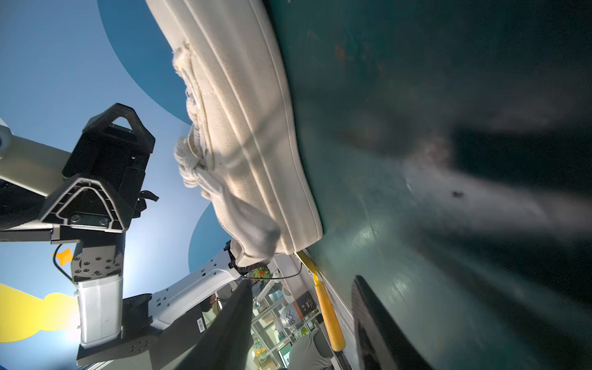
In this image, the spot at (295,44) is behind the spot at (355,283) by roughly 22 mm.
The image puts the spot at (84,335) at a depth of 356 mm.
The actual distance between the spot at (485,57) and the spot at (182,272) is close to 1048 mm.
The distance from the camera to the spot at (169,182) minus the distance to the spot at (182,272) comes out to -138 mm.
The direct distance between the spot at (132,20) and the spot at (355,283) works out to 787 mm.
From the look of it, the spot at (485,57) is 42 mm from the camera.
